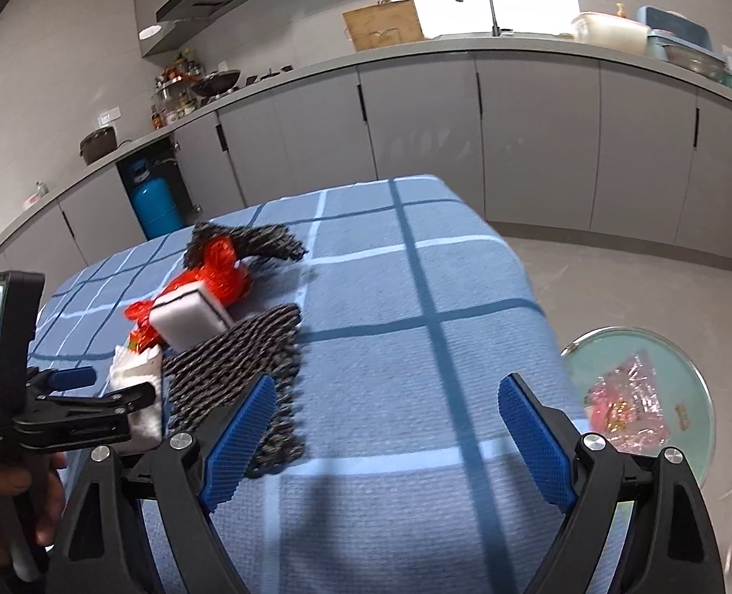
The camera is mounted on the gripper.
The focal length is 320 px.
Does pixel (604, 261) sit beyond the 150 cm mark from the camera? Nope.
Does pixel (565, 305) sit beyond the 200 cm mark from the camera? Nope.
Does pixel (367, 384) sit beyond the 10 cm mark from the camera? Yep.
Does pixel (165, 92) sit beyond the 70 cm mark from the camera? Yep.
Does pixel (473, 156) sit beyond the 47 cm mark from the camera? Yep.
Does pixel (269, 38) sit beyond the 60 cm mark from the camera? Yep.
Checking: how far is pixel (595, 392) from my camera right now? About 29.1 cm.
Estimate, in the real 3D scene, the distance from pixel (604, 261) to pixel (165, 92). About 284.9 cm.
